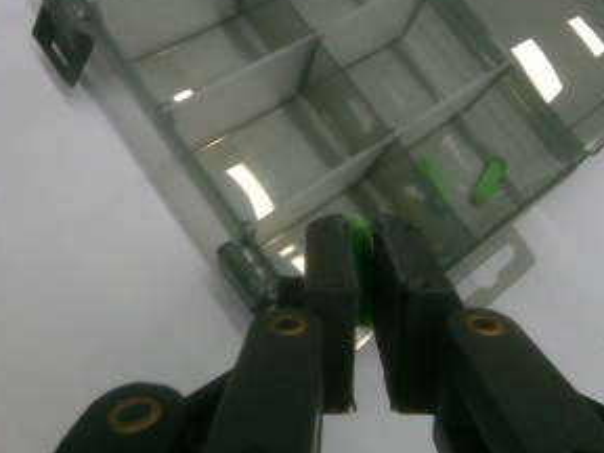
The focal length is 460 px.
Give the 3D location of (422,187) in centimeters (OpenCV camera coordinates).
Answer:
(4.3, -1.4, 16.1)

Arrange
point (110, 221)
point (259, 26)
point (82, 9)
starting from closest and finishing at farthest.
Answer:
point (82, 9) < point (110, 221) < point (259, 26)

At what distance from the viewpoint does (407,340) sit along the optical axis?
73mm

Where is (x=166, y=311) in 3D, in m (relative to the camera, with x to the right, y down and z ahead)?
(-0.051, 0.032, 0.174)

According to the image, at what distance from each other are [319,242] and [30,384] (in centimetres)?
13.3

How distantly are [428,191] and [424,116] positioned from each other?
3.1 centimetres

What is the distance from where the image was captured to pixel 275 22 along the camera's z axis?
7.28 inches

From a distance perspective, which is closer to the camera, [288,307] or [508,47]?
[288,307]

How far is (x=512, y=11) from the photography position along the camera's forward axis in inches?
9.26

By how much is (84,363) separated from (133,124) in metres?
0.094

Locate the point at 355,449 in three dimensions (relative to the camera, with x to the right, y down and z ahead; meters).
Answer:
(0.020, 0.085, 0.173)

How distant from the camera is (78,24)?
0.163 metres

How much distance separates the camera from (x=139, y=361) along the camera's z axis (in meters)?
0.168

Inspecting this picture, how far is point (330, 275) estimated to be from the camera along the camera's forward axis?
0.076 m

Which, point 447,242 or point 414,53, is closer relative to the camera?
point 447,242

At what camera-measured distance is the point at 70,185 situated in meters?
0.179

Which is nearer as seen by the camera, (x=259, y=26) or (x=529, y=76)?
(x=259, y=26)

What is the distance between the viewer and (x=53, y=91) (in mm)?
188

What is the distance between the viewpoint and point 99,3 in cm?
15.6

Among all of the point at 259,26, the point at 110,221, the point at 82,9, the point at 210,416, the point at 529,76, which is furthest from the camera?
the point at 529,76

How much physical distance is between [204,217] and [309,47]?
0.253 ft

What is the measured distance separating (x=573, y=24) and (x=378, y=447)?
0.237 metres
